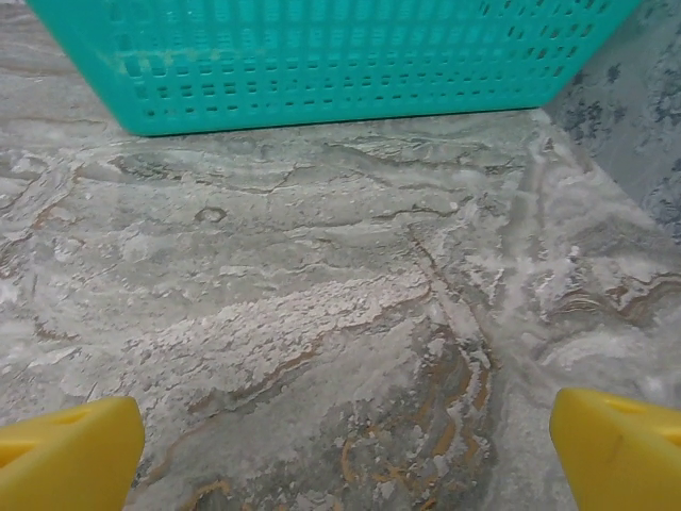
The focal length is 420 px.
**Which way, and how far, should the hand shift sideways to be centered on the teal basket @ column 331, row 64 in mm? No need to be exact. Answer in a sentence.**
Centering the tool tip on the teal basket calls for a sideways translation of 6 mm left.

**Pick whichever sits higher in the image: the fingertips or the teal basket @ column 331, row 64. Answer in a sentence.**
The teal basket @ column 331, row 64 is higher in the image.

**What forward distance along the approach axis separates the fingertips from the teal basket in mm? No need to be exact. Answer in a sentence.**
The teal basket lies ahead of the gripper tips, along the gripper axis, by 160 mm.

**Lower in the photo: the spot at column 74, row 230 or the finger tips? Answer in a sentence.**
In the photo, the finger tips appear lower than the spot at column 74, row 230.

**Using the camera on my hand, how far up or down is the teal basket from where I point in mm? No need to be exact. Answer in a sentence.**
In the gripper's frame, the teal basket sits relative to its pointing line, up or down, at 70 mm up.

